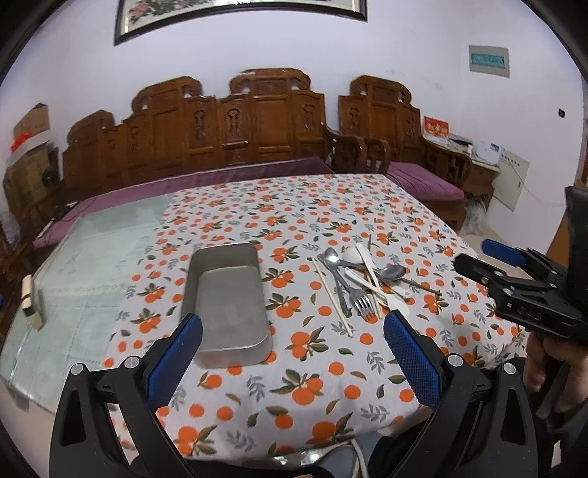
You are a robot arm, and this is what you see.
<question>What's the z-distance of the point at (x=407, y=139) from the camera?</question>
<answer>143 centimetres</answer>
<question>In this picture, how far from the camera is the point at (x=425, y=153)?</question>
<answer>142 centimetres</answer>
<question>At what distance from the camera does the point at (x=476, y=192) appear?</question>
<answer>126 centimetres</answer>
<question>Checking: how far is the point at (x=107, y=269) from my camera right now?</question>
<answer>43 centimetres</answer>
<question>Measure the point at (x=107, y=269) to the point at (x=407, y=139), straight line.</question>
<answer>190 centimetres</answer>
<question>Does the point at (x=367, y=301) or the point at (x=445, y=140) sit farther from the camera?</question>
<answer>the point at (x=445, y=140)</answer>
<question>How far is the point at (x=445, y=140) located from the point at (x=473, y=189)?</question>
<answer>51 centimetres</answer>
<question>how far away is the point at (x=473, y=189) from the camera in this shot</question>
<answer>125 centimetres</answer>
